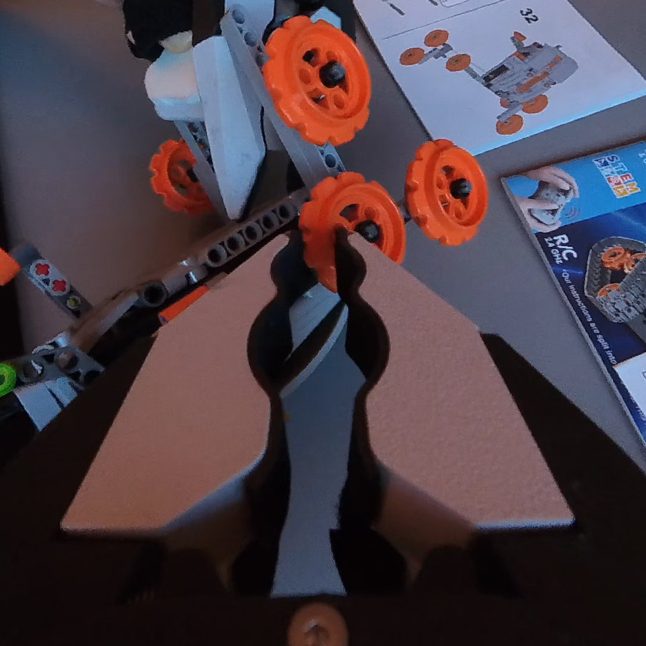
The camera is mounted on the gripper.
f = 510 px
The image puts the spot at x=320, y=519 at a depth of 21 cm.
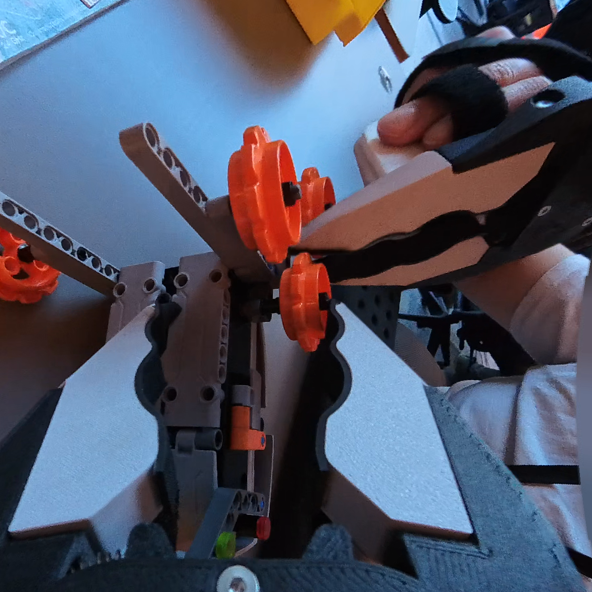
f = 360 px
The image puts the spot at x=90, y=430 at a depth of 7 cm.
